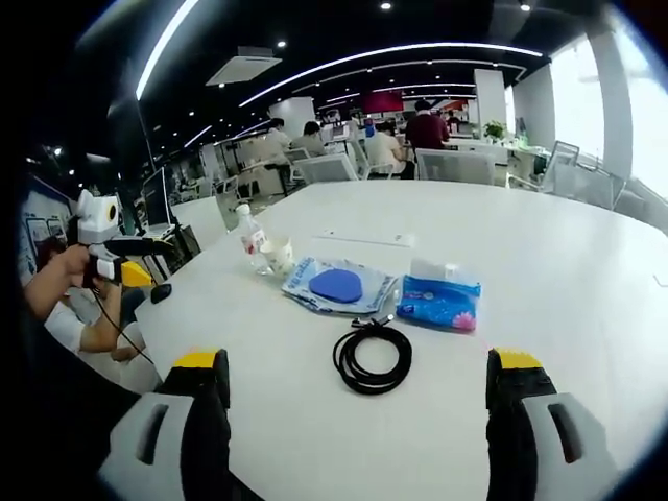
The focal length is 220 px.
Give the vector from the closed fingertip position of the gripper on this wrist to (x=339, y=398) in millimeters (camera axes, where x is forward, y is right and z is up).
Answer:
(123, -28, -137)

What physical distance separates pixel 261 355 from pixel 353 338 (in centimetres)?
16.1

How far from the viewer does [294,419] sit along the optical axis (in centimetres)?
22.6

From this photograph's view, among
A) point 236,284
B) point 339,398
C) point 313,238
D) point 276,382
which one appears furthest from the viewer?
point 313,238

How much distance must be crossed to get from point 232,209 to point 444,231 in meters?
4.22

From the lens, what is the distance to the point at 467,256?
46.2cm

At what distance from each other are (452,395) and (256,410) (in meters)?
0.27

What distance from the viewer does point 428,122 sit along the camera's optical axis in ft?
7.04

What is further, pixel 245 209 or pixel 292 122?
pixel 292 122

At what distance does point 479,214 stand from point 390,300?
0.47 metres

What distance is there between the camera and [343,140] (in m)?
3.46

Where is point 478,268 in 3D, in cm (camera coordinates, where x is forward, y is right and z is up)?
(41.8, 27.0, -3.1)

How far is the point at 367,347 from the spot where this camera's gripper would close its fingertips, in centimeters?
20.9

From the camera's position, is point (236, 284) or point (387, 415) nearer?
point (387, 415)

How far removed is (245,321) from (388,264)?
1.085 feet

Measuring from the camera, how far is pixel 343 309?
0.38 m

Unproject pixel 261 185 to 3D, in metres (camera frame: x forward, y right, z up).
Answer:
(4.030, -1.824, 1.384)

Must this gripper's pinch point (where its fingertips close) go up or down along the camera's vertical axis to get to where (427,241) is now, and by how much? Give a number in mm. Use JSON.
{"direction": "up", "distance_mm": 87}

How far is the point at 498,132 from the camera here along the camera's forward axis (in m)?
2.37

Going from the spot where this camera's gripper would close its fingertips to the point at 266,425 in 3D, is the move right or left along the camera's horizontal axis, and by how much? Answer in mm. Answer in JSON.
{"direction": "left", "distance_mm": 128}

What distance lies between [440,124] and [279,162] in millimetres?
2540

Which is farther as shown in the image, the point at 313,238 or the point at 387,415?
the point at 313,238

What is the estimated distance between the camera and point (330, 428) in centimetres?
21.3

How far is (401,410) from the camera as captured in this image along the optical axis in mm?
222

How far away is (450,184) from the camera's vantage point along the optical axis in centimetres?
93.3

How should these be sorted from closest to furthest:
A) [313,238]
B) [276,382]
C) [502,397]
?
[502,397] < [276,382] < [313,238]

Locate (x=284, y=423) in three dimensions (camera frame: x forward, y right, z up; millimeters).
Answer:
(221, -91, -226)
